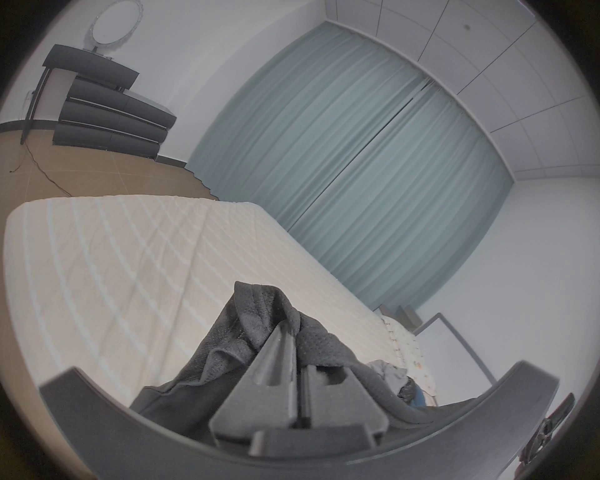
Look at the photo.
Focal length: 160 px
If I'm looking through this camera, how far away is the point at (304, 149)?
1: 5ft
2: 10ft
1: 5ft
What's the distance to the point at (358, 183) from the camera position?
1: 5ft
2: 7ft
3: 12ft
1: 5ft
Tell me: the point at (270, 366) or the point at (334, 261), which is nearer the camera?
1: the point at (334, 261)
2: the point at (270, 366)
2: the point at (270, 366)
